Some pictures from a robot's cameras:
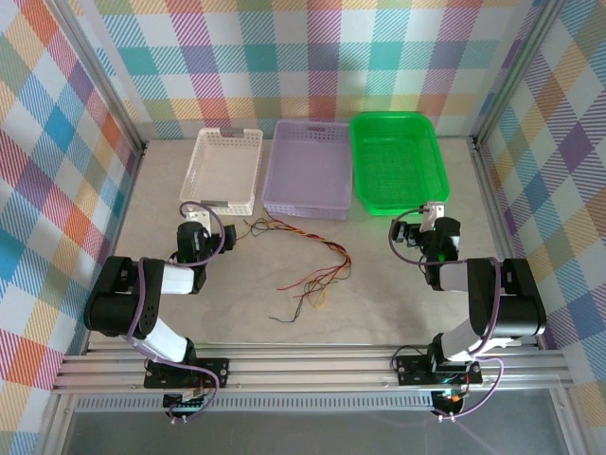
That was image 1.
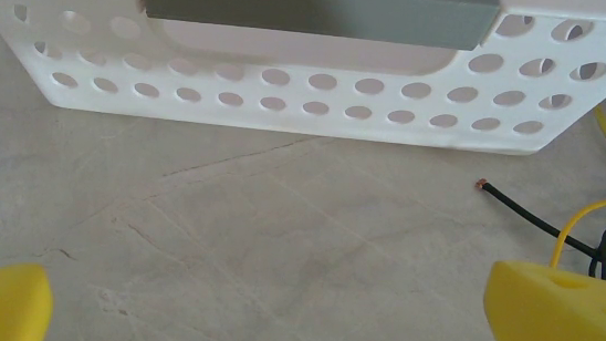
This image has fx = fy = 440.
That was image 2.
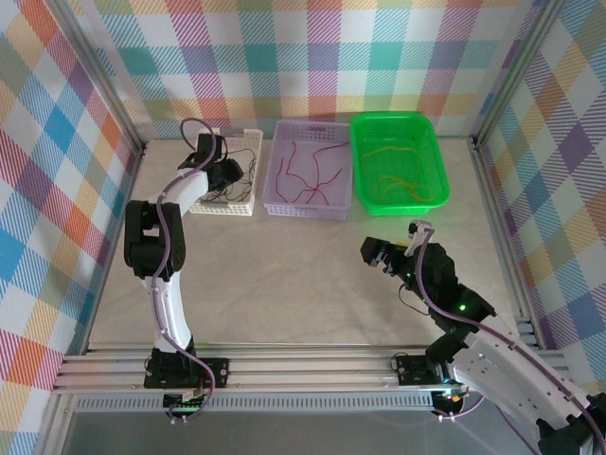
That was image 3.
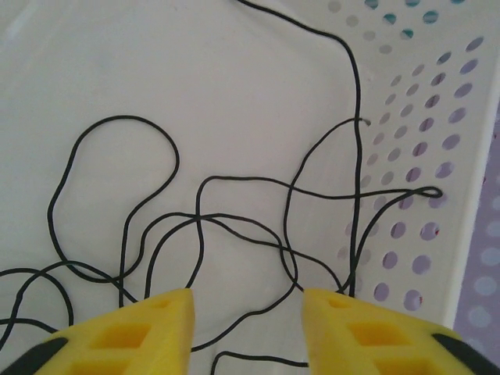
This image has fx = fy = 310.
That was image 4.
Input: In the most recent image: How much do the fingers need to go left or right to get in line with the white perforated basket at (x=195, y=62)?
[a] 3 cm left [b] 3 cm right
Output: [a]
